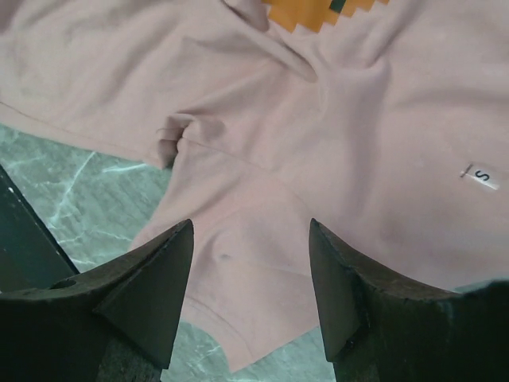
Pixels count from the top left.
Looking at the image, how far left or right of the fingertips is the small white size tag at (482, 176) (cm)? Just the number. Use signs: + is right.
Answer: +14.0
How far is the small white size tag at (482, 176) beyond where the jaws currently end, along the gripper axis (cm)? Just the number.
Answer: 4.7
